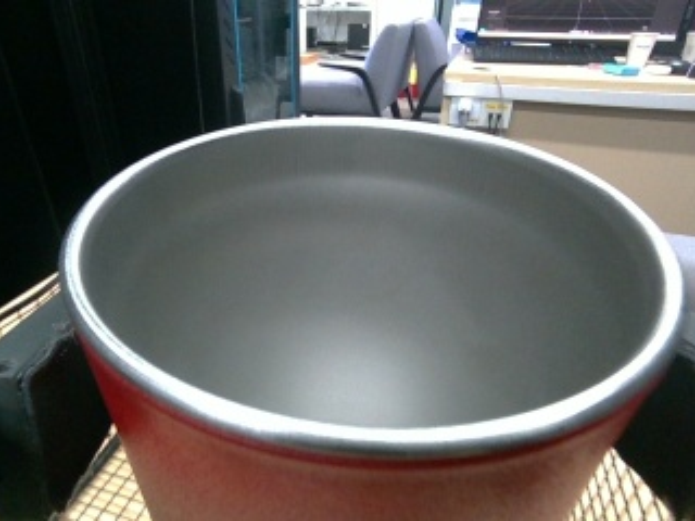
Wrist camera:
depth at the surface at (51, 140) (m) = 1.3
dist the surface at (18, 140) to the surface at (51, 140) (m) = 0.1
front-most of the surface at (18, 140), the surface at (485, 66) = surface at (18, 140)
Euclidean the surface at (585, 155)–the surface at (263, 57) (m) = 1.1
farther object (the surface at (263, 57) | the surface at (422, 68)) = surface at (422, 68)
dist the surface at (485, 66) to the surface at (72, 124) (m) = 1.3
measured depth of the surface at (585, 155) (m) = 1.4
